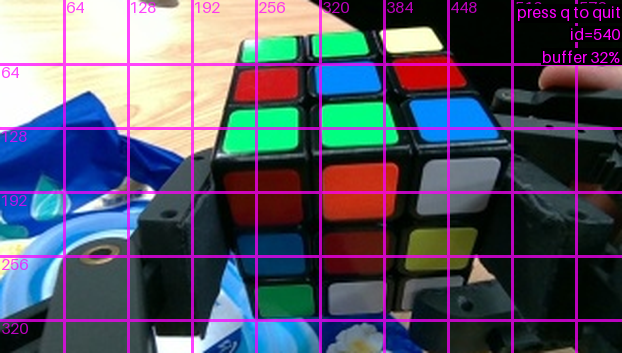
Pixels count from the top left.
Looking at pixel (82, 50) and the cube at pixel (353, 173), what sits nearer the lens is the cube at pixel (353, 173).
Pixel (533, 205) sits 0.073 m from the camera.
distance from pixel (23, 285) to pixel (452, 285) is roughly 0.128 m
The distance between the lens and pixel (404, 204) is 0.082 m.
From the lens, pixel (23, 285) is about 0.128 m away.
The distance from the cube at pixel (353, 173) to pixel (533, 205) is 0.032 m.
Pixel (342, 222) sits 0.086 m from the camera.
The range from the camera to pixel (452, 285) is 0.099 m.
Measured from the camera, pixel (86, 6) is 0.348 m away.
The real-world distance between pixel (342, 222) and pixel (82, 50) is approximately 0.291 m.
